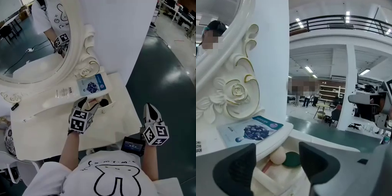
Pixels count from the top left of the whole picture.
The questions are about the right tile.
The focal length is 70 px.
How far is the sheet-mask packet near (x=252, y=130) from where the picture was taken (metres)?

~0.145 metres.

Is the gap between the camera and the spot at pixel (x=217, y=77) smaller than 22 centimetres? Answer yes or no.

Yes.

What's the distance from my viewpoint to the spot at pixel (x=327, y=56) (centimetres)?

~302.5 centimetres.

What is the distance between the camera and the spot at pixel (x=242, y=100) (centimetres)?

~16.4 centimetres.

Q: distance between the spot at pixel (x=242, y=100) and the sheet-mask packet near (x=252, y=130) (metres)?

~0.085 metres.

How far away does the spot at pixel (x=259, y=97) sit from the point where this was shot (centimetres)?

~22.7 centimetres.

